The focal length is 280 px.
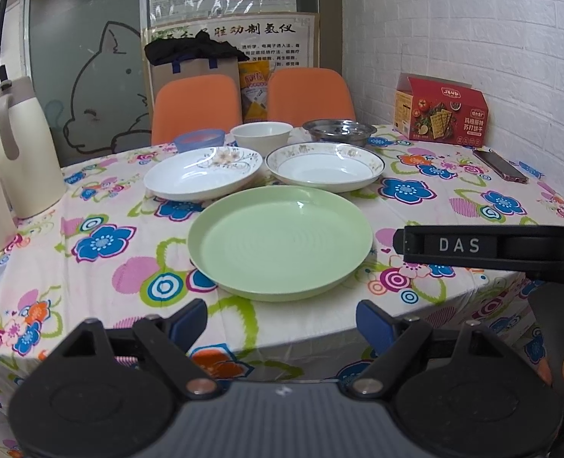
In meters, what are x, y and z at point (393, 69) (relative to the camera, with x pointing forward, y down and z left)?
(0.939, -0.642, -0.441)

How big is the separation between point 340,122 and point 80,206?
51.9cm

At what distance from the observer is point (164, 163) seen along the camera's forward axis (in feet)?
1.387

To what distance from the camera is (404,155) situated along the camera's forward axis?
503 mm

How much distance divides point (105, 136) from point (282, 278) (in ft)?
5.484

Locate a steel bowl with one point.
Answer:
(338, 129)

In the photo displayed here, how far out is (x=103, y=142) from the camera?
1405mm

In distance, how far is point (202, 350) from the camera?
0.603 ft

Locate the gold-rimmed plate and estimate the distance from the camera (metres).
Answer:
(325, 166), 0.449 metres

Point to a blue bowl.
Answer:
(199, 139)

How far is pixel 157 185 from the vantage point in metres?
0.381

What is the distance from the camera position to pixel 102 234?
0.310m

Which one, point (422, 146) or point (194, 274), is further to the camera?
point (422, 146)

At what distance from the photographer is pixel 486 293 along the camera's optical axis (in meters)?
0.224

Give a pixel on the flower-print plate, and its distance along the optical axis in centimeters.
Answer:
[203,172], 44.4 centimeters

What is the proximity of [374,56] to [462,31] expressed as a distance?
56.1 cm

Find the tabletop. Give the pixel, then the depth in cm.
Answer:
(98, 225), 32.9 cm

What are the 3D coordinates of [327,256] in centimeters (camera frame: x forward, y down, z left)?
(26.4, 2.6, -4.3)

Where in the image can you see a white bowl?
(262,133)

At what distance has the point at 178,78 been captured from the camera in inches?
44.52

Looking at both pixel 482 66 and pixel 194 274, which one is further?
pixel 482 66

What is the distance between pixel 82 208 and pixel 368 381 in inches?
18.43

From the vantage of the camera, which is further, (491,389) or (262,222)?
(262,222)
